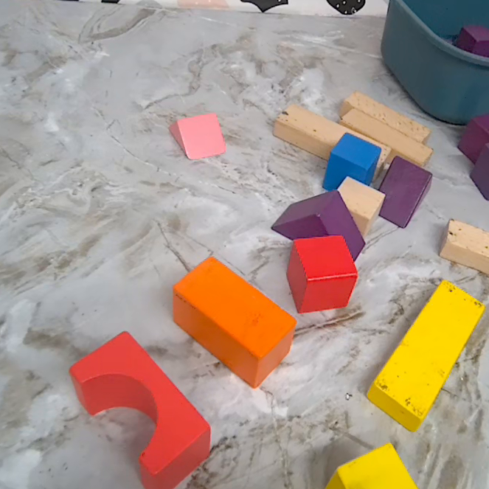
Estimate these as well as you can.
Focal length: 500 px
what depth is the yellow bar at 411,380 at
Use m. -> approximately 0.246 meters
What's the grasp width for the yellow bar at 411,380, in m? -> approximately 0.028 meters
